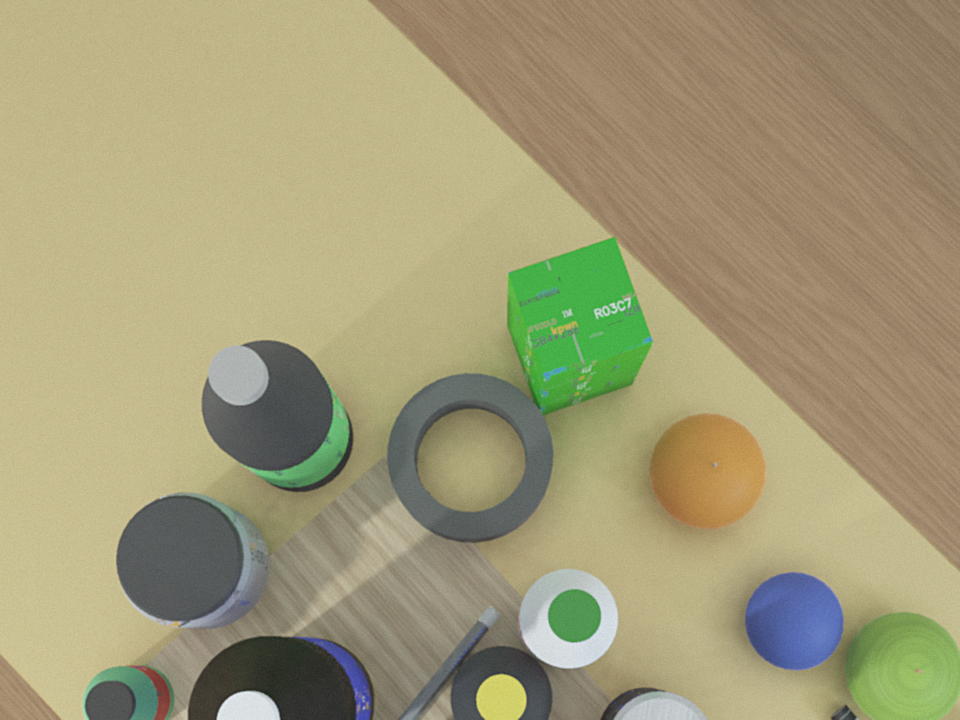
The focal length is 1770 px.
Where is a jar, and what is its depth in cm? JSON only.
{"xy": [192, 562], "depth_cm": 111.3}
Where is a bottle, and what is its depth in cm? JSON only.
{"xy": [567, 618], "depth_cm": 99.4}
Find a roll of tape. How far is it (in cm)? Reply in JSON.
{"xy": [451, 401], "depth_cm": 119.9}
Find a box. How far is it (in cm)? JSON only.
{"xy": [577, 325], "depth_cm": 107.3}
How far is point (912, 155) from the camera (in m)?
1.95
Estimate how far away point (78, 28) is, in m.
1.29
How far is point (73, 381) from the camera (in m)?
1.25
